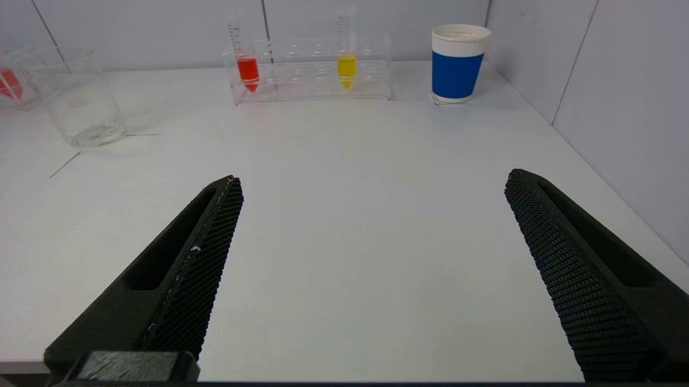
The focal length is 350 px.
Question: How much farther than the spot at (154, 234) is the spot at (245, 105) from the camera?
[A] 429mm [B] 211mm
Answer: [B]

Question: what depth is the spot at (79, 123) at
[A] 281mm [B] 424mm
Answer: [B]

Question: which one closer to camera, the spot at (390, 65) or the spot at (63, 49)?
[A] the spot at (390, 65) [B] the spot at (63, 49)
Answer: [B]

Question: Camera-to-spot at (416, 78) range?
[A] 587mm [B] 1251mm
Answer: [A]

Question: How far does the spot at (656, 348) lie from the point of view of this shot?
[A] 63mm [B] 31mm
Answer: [A]

